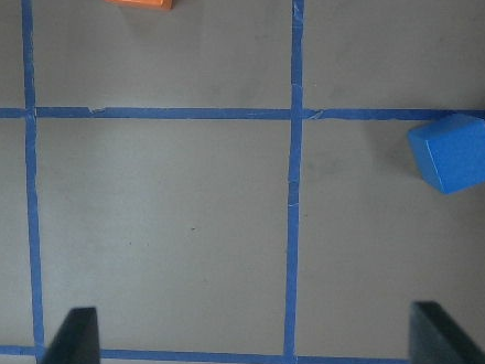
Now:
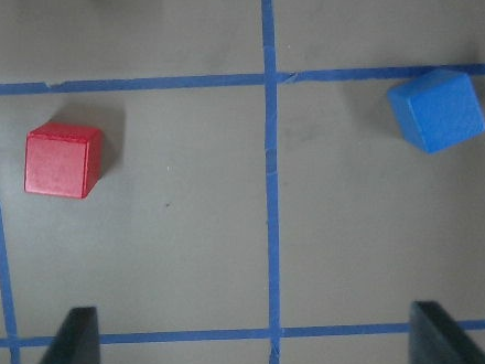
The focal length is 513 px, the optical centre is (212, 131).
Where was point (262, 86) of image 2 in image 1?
[289, 121]
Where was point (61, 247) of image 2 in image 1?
[91, 262]
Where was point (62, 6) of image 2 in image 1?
[108, 39]
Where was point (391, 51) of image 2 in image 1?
[413, 94]
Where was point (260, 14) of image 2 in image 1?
[290, 55]
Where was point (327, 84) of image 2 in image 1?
[350, 122]
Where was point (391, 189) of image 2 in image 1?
[409, 226]
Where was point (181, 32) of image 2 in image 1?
[215, 68]
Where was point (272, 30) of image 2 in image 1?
[300, 70]
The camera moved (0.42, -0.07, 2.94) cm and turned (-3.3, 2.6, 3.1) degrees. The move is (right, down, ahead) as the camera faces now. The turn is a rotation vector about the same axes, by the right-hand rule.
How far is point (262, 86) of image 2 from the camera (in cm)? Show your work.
Match in image 1: (289, 121)
Lens distortion: small
Corrected for the turn = (289, 121) rotated by (3.3, -2.6, -3.1) degrees = (264, 88)
Shift in x = 264 - 262 = 2 px, too small to triangulate
Depth ~ 43.2 cm
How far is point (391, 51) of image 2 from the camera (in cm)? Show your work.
Match in image 1: (413, 94)
Lens distortion: small
Corrected for the turn = (413, 94) rotated by (3.3, -2.6, -3.1) degrees = (385, 55)
Shift in x = 385 - 391 = -6 px, too small to triangulate
Depth ~ 42.6 cm
